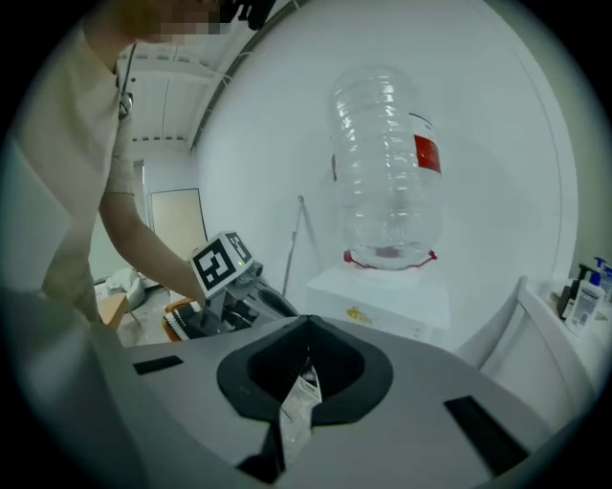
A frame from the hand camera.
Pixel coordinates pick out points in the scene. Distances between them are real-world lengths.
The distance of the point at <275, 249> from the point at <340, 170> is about 72 centimetres.
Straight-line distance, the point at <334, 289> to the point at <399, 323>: 14 centimetres.
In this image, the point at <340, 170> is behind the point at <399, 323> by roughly 9 centimetres.
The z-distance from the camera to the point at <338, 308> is 28 centimetres.
